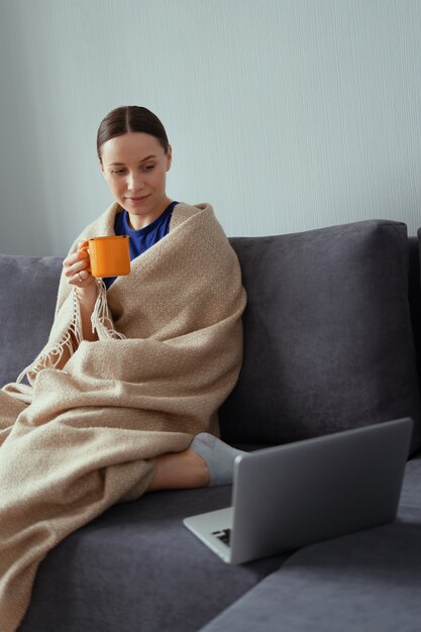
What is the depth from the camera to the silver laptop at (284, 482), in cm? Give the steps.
Opposite edges: (183, 520), (399, 498)
Real size across the view ≈ 31.1 cm
Size in the image = √((399 − 183)² + (520 − 498)²) = 217 px
Focal length ≈ 850 px
Distance from the camera = focal length × real size / size in the image = 850 × 31.1 / 217 = 121.8 cm
